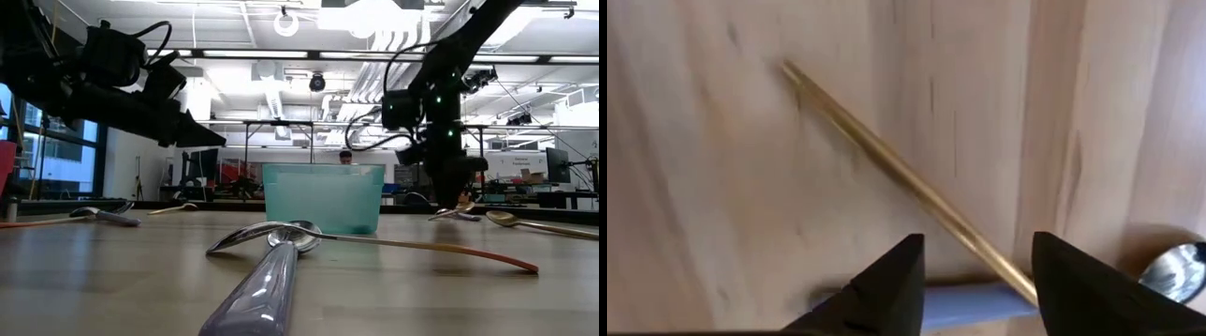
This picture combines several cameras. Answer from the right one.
The TCP must translate sideways to align with the shiny bowl @ (1179, 270), by 9.2 centimetres right.
Ignoring sideways offset, the shiny bowl @ (1179, 270) is ahead of the fingertips along the gripper's axis by 5.0 centimetres.
The TCP must translate sideways to align with the purple-blue handle @ (961, 306), by 0.4 centimetres left.
Depth-wise, along the approach, the purple-blue handle @ (961, 306) lies in front of the fingers by 2.5 centimetres.
